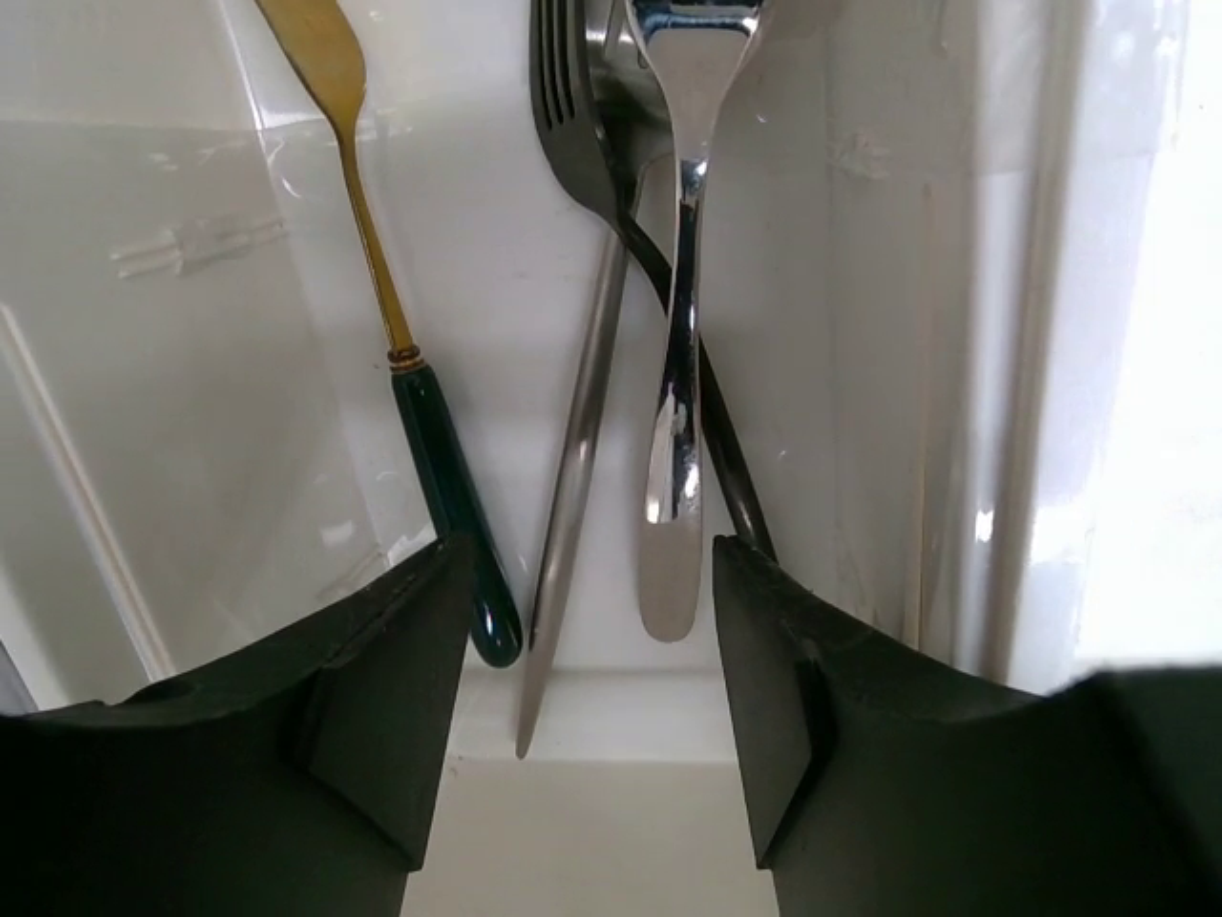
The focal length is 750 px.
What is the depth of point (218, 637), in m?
0.148
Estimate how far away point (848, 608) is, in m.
0.175
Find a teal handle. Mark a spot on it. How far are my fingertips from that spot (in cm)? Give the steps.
Where the fingertips would meet: pixel (587, 550), depth ≈ 14.9 cm
Teal handle: pixel (455, 511), depth ≈ 18.2 cm
Ahead = object depth − fingertip depth = 18.2 − 14.9 = 3.3 cm
Right of the fingertips ≈ -3.3 cm
Down from the fingertips ≈ -0.6 cm
Total distance = √(ahead² + right² + down²) = √(3.3² + (-3.3)² + (-0.6)²) = 4.7 cm
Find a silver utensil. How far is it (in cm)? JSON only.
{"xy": [697, 42], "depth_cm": 12.6}
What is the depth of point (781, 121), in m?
0.144
